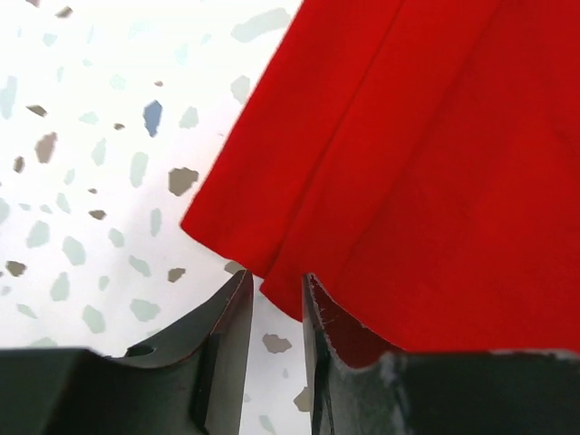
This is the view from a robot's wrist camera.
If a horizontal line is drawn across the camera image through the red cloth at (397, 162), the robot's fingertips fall below it.
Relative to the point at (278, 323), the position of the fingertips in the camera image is higher.
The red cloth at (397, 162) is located 0.08 m from the end effector's fingertips.
